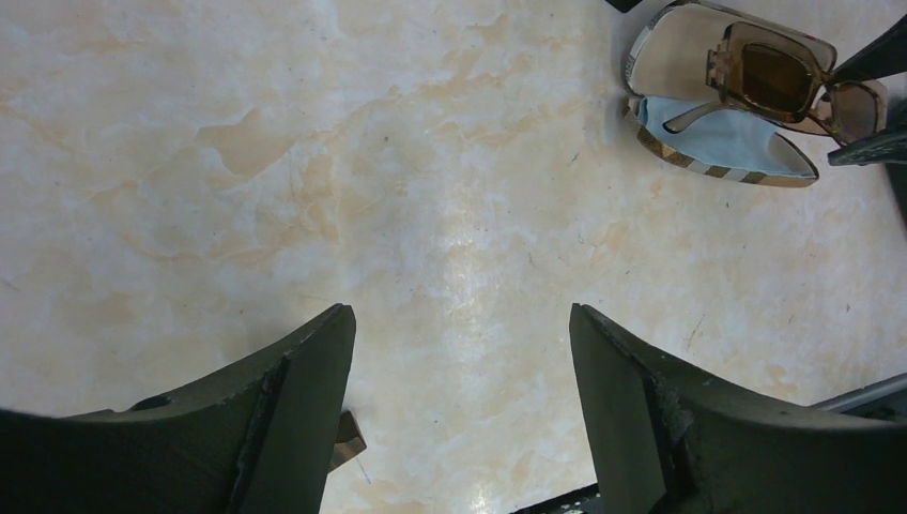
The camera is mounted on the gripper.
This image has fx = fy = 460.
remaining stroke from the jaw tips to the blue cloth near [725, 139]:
15.7 cm.
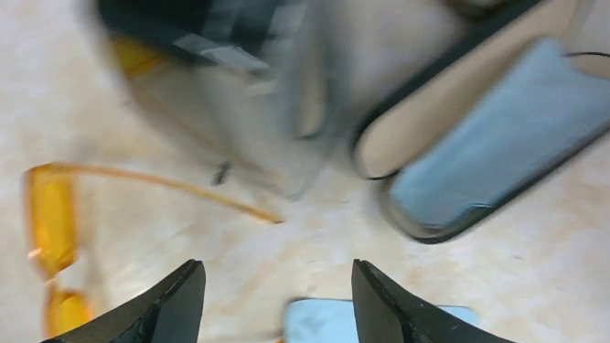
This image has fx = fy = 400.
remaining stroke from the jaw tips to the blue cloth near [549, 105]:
12.5 cm.
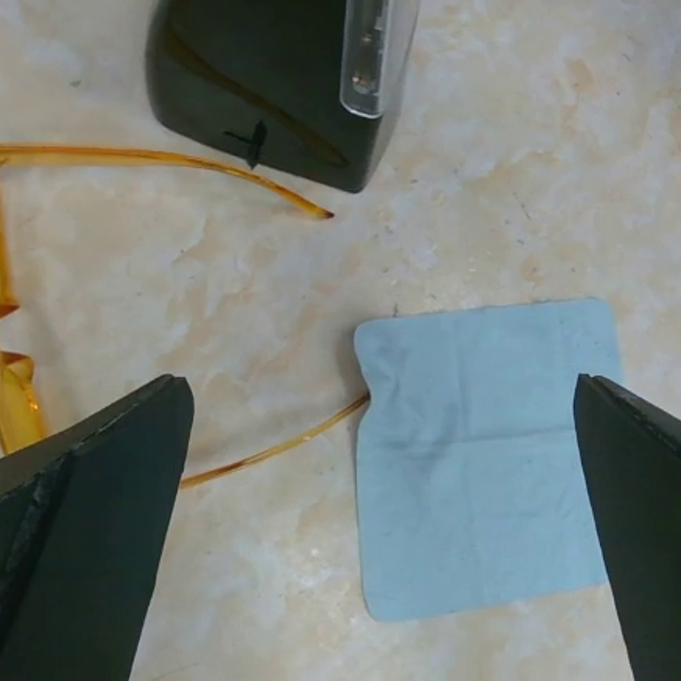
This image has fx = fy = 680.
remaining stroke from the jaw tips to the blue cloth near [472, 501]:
5.0 cm.
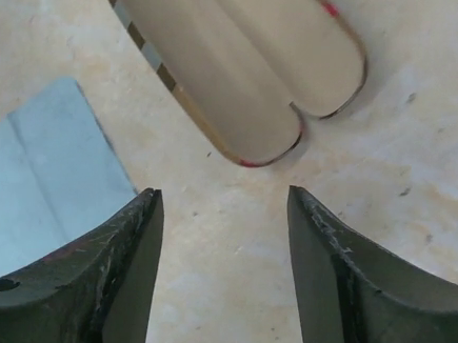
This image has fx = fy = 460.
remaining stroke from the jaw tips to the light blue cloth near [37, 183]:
10.4 cm.
